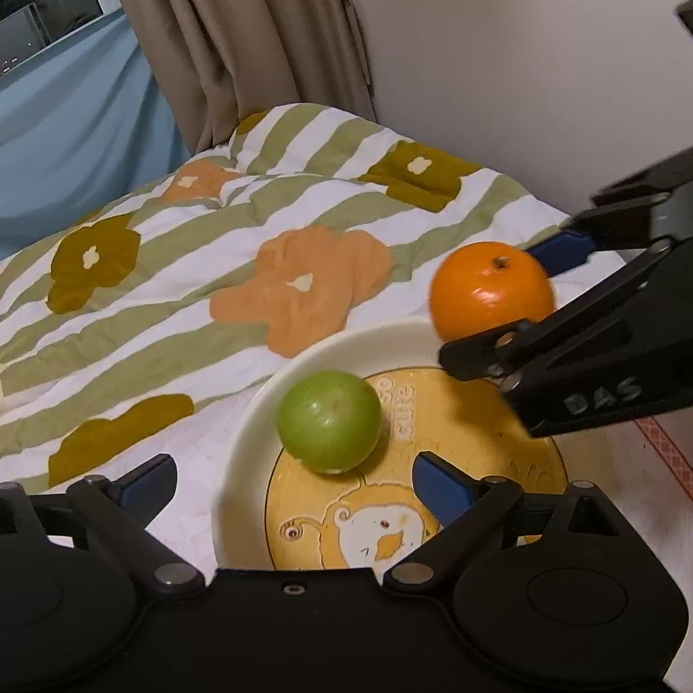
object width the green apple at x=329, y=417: 5.1 cm
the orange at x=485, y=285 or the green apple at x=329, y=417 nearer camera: The orange
